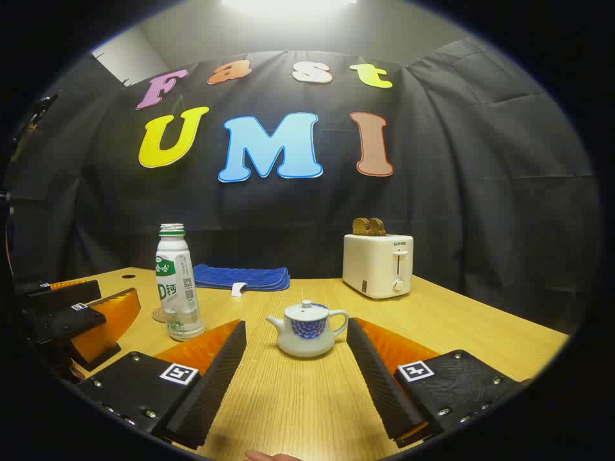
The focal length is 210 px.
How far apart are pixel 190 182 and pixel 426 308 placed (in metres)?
0.811

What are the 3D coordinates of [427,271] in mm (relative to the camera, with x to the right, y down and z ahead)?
(455, 167, 655)

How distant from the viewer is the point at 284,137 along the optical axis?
0.649 metres

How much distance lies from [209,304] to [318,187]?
513 millimetres

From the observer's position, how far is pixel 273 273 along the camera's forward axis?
613 millimetres

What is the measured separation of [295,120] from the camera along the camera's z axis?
0.657m

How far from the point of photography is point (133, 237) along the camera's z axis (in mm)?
585

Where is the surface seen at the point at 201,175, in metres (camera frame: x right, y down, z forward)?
(-0.365, -0.224, 0.617)

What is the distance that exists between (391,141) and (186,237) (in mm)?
887

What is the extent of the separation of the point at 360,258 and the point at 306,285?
20.6 cm

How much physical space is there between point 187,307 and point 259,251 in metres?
0.437

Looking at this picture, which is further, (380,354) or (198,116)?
(198,116)

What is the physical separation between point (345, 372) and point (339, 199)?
585mm

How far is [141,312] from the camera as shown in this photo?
281 mm

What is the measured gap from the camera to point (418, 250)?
67.6 centimetres

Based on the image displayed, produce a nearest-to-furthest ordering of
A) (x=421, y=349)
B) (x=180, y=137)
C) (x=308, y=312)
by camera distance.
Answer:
(x=421, y=349) → (x=308, y=312) → (x=180, y=137)

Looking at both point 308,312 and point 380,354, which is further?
point 308,312

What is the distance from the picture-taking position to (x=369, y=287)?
0.448 metres

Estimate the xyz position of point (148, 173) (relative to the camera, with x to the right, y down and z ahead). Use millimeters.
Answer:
(-602, -257, 578)

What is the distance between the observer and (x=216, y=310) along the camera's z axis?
370mm

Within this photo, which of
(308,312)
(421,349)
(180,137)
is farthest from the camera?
(180,137)

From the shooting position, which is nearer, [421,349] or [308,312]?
[421,349]

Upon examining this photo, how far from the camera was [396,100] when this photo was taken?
0.701 m
